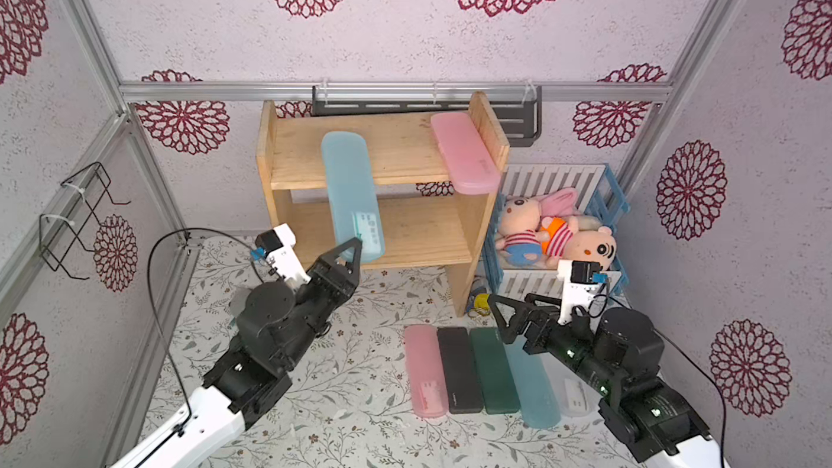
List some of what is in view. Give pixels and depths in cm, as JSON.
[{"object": "dark grey pencil case", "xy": [464, 389], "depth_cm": 93.2}, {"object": "pink rabbit plush doll", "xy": [521, 218], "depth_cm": 107.0}]
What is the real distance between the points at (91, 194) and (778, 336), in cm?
124.4
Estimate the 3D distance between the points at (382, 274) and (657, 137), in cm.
72.1
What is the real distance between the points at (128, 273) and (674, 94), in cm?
127.6
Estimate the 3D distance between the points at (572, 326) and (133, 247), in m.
0.961
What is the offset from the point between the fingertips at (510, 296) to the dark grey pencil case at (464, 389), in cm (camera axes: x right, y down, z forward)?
-2.5, 20.8, 22.5
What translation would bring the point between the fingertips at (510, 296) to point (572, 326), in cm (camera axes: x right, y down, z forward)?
5.5, 3.6, -9.8
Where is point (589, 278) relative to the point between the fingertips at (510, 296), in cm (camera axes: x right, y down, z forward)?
6.9, -3.0, -11.7
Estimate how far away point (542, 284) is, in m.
1.050
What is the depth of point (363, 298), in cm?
110.0
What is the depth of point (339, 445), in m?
0.869
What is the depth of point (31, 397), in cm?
73.2
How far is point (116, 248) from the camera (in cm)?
98.1
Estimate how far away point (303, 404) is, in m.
0.926
